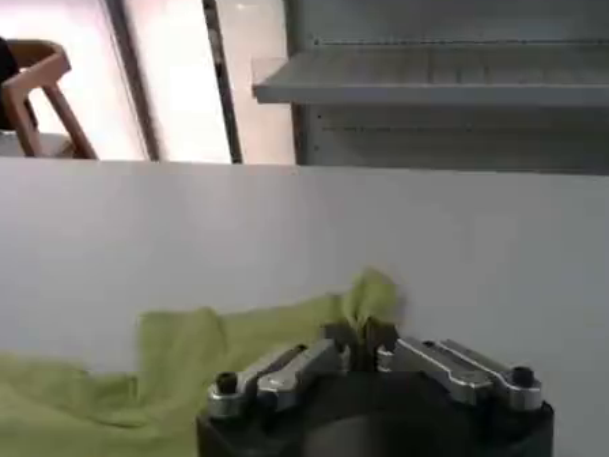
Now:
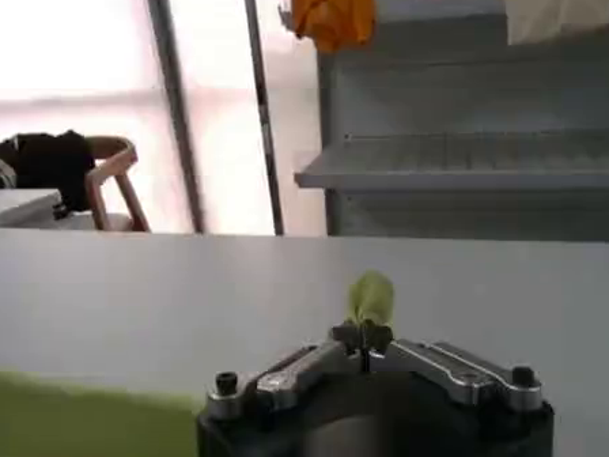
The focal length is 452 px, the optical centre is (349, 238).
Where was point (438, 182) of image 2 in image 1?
[423, 98]
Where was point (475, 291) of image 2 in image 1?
[493, 252]
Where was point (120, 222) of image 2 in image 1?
[55, 144]
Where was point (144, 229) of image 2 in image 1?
[86, 153]
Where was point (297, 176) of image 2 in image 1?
[256, 89]
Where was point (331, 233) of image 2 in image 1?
[300, 160]
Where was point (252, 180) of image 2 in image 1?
[209, 95]
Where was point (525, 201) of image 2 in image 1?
[516, 123]
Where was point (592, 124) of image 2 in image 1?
[598, 33]
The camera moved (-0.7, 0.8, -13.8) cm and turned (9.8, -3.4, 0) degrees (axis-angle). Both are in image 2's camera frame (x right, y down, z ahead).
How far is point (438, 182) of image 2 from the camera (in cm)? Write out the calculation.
In image 1: (423, 98)
Lens distortion: small
Without the rotation = (423, 98) rotated by (-9.8, 3.4, 0) degrees = (448, 178)
Shift in x = 448 - 438 = 10 px
Pixels from centre = 448 - 349 = 99 px
Depth = (focal length * move right - pixels from centre * move ahead) / shift = (452 * (-0.7) - 99 * (-13.8)) / 10 = (-316.4 - (-1366.2)) / 10 = 1049.8 / 10 = 105.0 cm
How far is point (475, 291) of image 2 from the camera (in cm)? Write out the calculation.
In image 1: (493, 252)
Lens distortion: small
Without the rotation = (493, 252) rotated by (-9.8, 3.4, 0) degrees = (527, 332)
Shift in x = 527 - 475 = 52 px
Pixels from centre = 527 - 349 = 178 px
Depth = (focal length * move right - pixels from centre * move ahead) / shift = (452 * (-0.7) - 178 * (-13.8)) / 52 = (-316.4 - (-2456.4)) / 52 = 2140 / 52 = 41.2 cm
